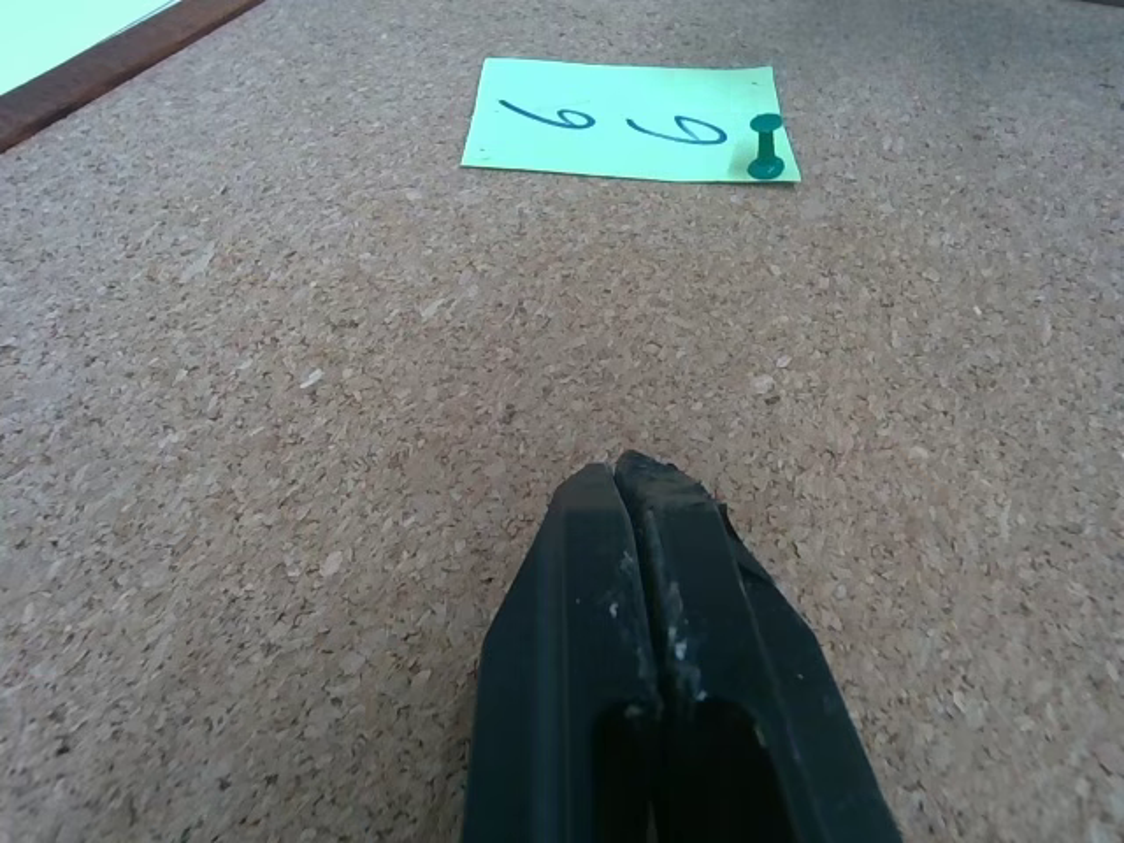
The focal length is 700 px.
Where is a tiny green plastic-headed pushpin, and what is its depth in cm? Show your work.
Pixel: (764, 148)
Edges: (765, 113), (765, 180)
Size in the image = 180 − 113 = 67 px
Physical size ≈ 1.4 cm
Depth = focal length × physical size ÷ size in the image = 700 × 1.4 ÷ 67 = 14.6 cm
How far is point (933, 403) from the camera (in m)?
0.119
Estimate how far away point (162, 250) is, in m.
0.141
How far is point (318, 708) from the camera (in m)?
0.089
